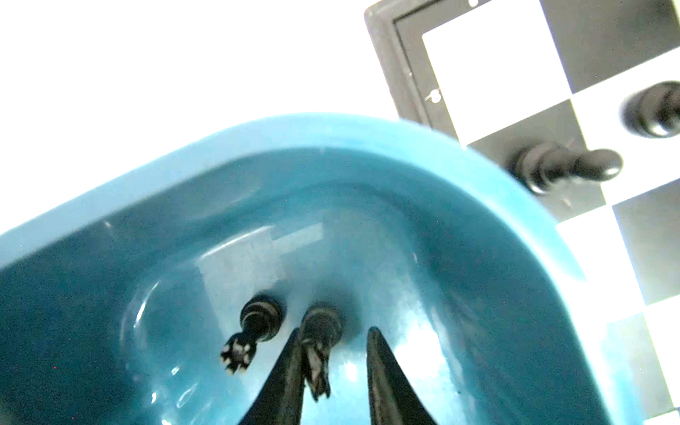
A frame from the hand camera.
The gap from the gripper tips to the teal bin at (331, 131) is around 3.3 inches.
